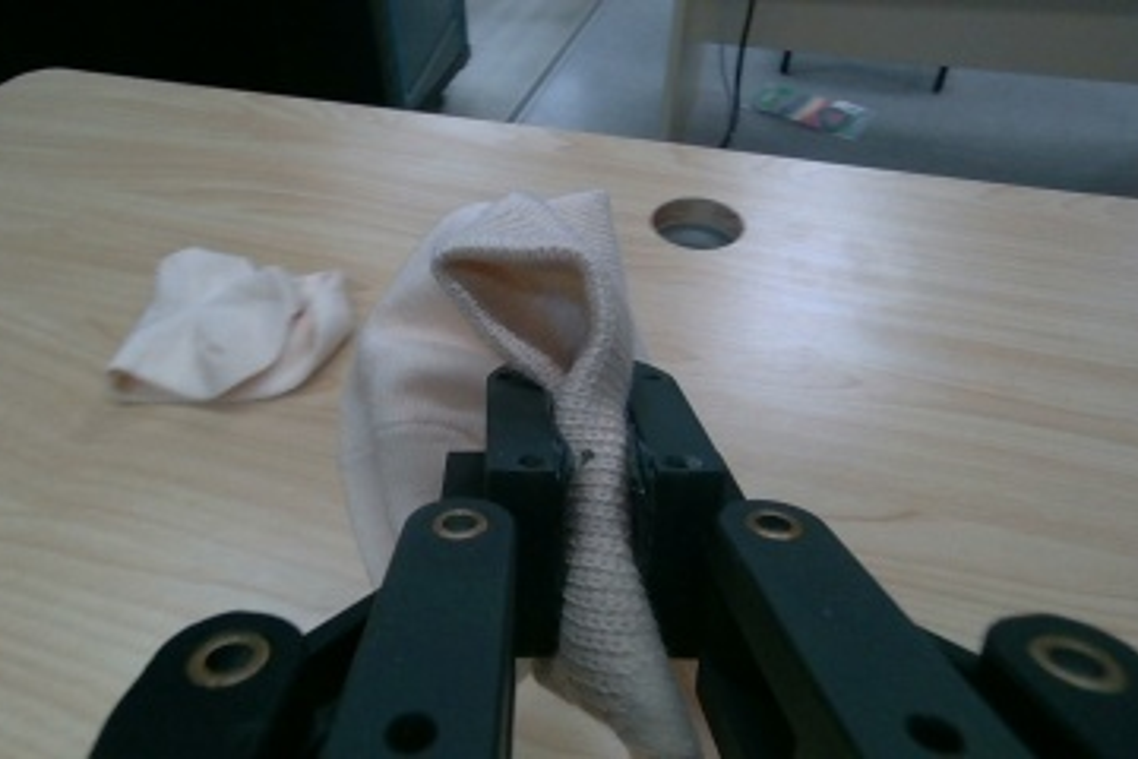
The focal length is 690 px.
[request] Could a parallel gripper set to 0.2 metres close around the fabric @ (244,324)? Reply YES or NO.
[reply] YES.
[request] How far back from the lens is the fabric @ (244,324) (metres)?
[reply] 0.304
